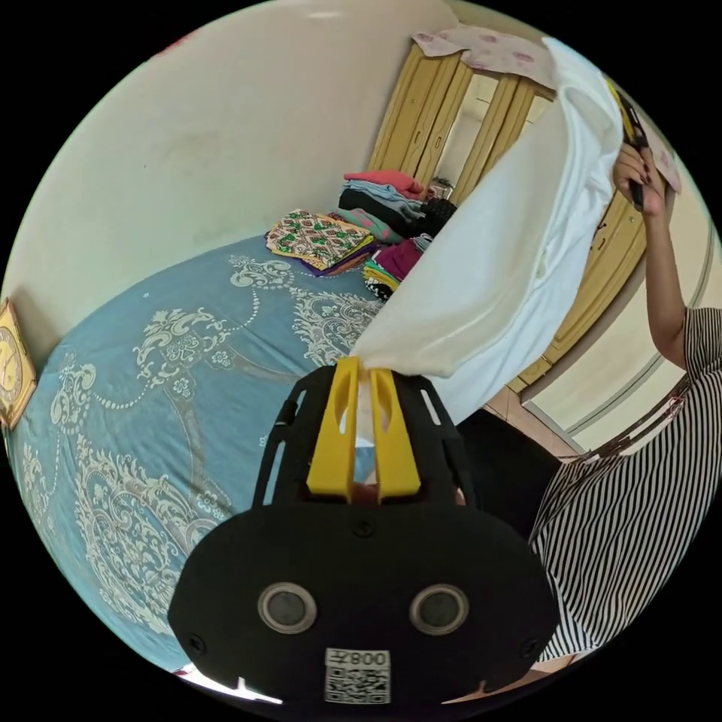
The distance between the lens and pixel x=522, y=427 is 1630 millimeters.
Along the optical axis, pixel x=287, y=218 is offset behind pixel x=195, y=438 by 603 millimeters.
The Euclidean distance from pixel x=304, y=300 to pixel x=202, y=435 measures 611 millimeters.
